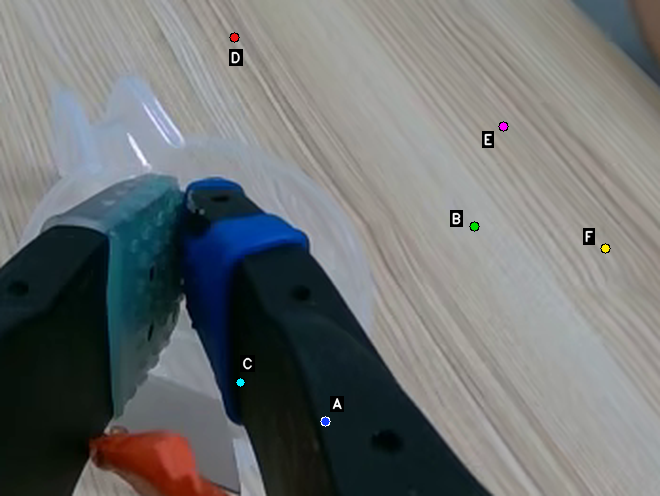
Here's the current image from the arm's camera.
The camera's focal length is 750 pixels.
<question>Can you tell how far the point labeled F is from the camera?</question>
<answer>Depth: 14.0 inches.</answer>
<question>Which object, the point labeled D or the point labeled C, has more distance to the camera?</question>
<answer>I'd go with the point labeled D.</answer>
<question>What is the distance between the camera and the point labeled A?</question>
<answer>2.8 inches, roughly.</answer>
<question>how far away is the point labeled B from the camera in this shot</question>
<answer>Depth: 13.4 inches.</answer>
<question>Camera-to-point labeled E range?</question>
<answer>15.1 inches, roughly.</answer>
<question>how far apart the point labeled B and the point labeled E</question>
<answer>They're about 2.8 inches apart.</answer>
